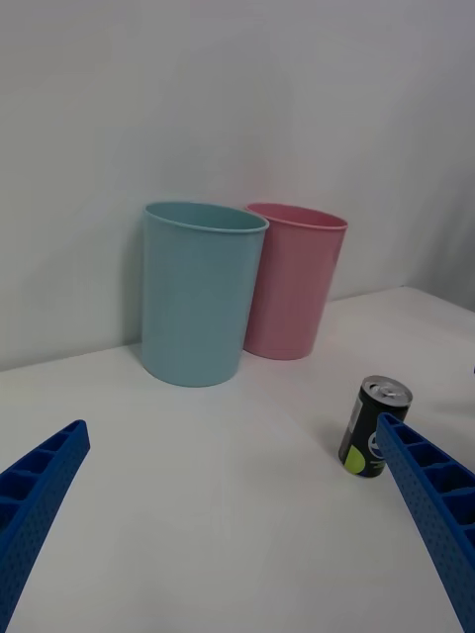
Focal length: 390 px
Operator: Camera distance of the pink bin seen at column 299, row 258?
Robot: About 21.8 inches from the camera.
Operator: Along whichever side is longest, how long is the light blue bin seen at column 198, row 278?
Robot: Roughly 10.5 inches.
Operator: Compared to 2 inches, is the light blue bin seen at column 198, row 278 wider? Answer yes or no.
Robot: Yes.
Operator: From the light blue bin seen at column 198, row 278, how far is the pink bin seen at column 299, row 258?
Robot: Close to 6.7 inches.
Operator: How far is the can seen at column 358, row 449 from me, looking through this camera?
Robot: 16.2 inches, roughly.
